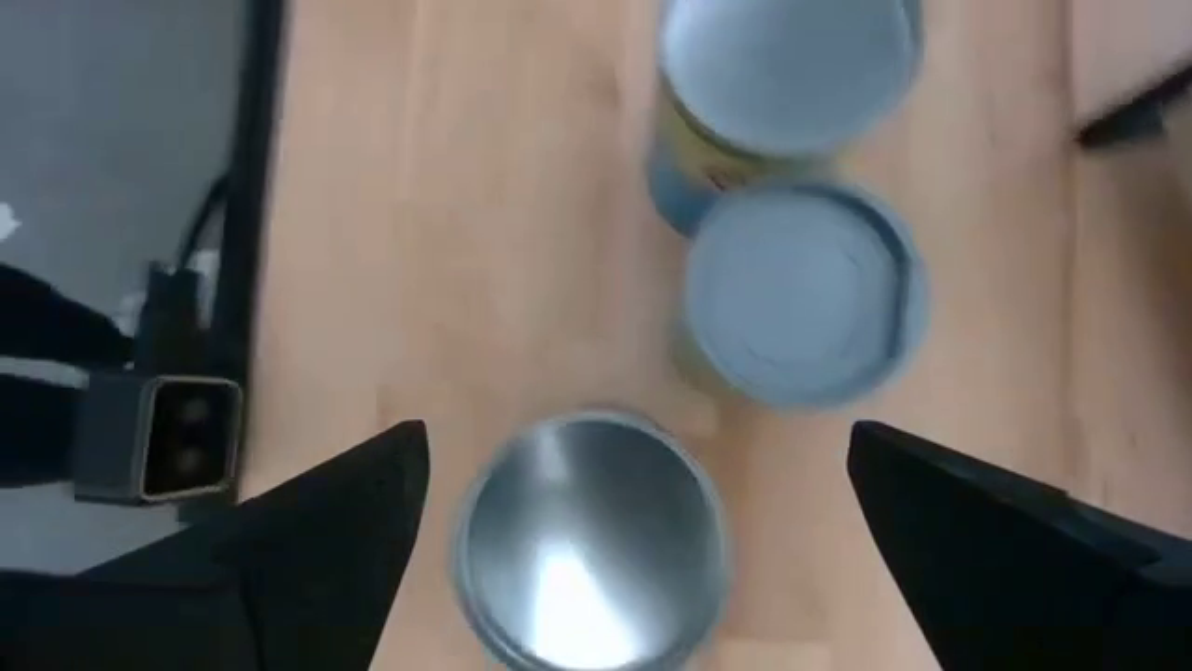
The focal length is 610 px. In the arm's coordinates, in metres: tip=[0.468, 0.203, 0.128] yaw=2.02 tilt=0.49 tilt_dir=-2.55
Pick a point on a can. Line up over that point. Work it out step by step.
Can: pixel (801, 328)
Going straight down, the gripper lands at: (644, 433)
Error right in the image ≈ 0.043 m
Error up in the image ≈ 0.028 m
Image right, in the arm's axes = (cos(yaw), sin(yaw)) = (cos(2.02), sin(2.02)) = (-0.434, 0.901)
Image up, in the arm's axes = (-sin(yaw), cos(yaw)) = (-0.901, -0.434)
Move = error right × image right + error up × image up = 0.043 × (-0.434, 0.901) + 0.028 × (-0.901, -0.434) = (-0.044, 0.027) m
Goal = tip + move = (0.468, 0.203) + (-0.044, 0.027) = (0.424, 0.230) m
Length of the move = √((-0.044)² + 0.027²) = 0.052 m
Lined up before the move (within 0.02 m)? 0.052 ≥ 0.02, so no
